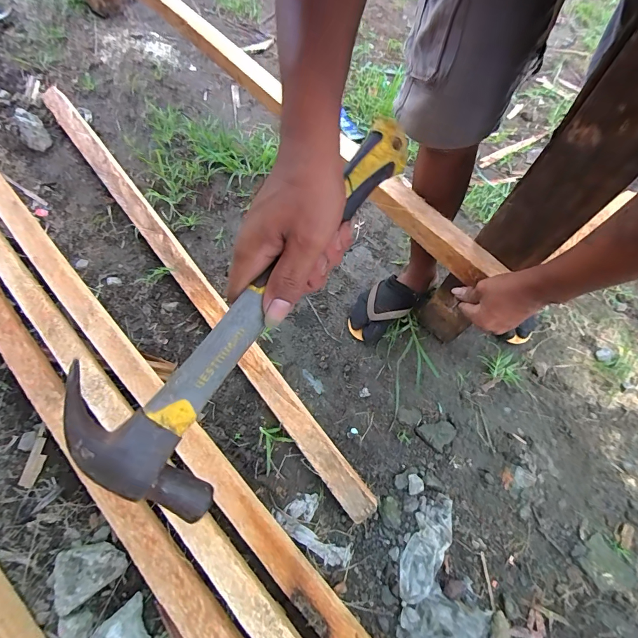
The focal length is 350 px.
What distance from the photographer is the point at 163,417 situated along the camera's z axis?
0.721 feet

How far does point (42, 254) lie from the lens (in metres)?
0.753

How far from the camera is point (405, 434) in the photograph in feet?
2.289

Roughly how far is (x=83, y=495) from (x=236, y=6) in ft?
5.353

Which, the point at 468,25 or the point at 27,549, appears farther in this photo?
the point at 27,549

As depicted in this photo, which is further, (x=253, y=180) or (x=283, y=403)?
(x=253, y=180)

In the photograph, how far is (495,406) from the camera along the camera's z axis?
744mm

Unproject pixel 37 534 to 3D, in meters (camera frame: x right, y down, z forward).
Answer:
(-0.482, 0.370, 0.608)

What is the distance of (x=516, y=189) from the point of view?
0.458 metres

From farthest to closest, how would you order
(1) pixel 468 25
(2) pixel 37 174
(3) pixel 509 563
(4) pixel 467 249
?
1. (2) pixel 37 174
2. (3) pixel 509 563
3. (4) pixel 467 249
4. (1) pixel 468 25

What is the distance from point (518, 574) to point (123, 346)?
2.676ft

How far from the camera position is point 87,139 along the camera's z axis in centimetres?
95.3

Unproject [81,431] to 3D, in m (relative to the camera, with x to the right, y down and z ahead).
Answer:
(-0.132, 0.062, 0.196)

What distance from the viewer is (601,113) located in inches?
13.50

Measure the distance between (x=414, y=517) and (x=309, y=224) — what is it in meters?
0.626

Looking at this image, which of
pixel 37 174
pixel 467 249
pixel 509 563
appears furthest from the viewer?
pixel 37 174

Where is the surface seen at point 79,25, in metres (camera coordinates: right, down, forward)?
(-0.837, -1.025, 1.240)

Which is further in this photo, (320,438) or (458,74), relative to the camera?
(320,438)

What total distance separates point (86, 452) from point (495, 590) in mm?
704

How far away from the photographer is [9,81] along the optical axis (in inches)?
43.29

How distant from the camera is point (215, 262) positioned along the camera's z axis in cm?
88.0

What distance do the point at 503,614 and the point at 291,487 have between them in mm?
398

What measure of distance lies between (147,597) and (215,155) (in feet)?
3.279
